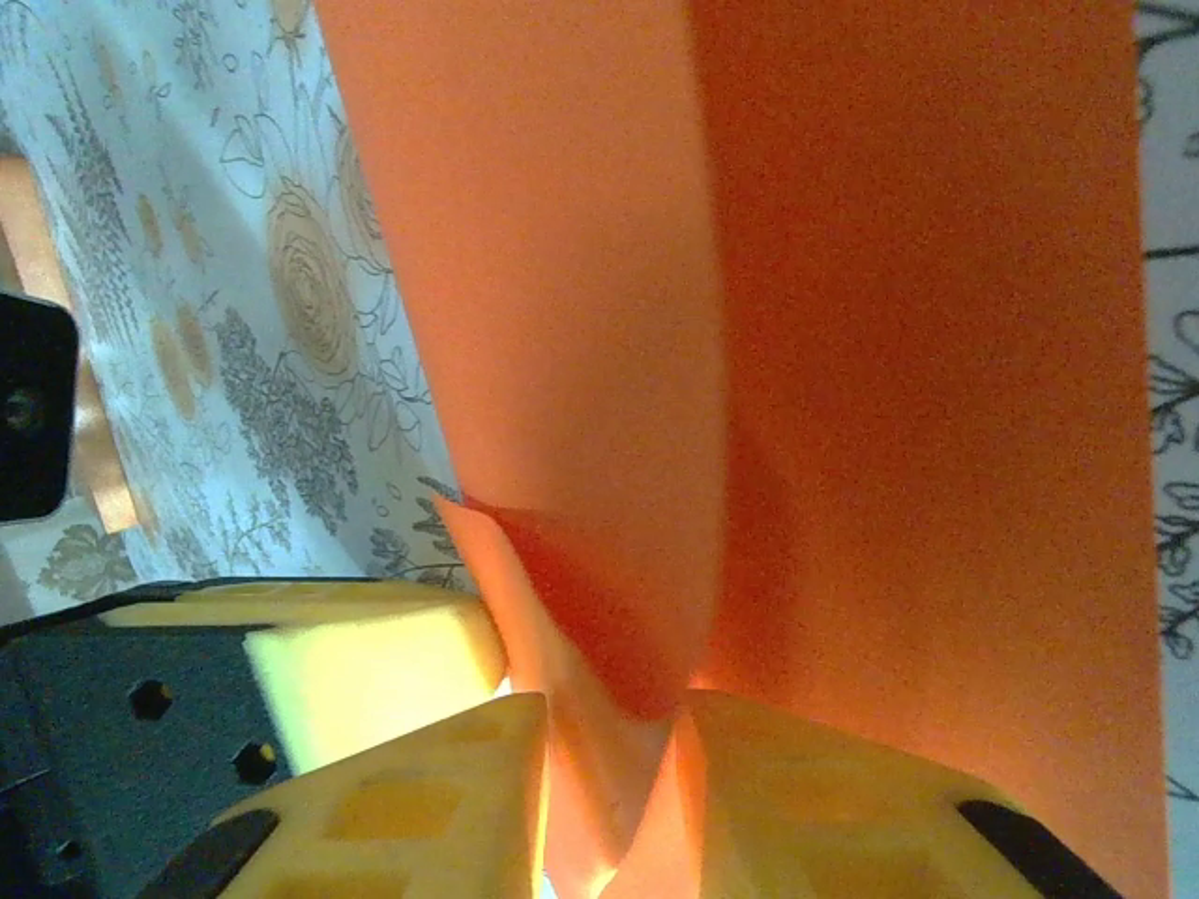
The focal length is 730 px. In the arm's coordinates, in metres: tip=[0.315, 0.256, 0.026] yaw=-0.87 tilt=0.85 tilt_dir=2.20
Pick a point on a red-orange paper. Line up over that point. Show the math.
Red-orange paper: at (772, 276)
Spot straight below the gripper: (682, 682)
Error right in the picture ≈ 0.011 m
Error up in the picture ≈ 0.057 m
Picture right, in the arm's axes = (cos(yaw), sin(yaw)) = (cos(-0.87), sin(-0.87)) = (0.645, -0.764)
Picture up, in the arm's axes = (-sin(yaw), cos(yaw)) = (0.764, 0.645)
Move = error right × picture right + error up × picture up = 0.011 × (0.645, -0.764) + 0.057 × (0.764, 0.645) = (0.051, 0.028) m
Target = tip + move = (0.315, 0.256) + (0.051, 0.028) = (0.366, 0.284) m
Distance to move = √(0.051² + 0.028²) = 0.058 m
Lined up before moving (within 0.02 m)? 0.058 ≥ 0.02, so no
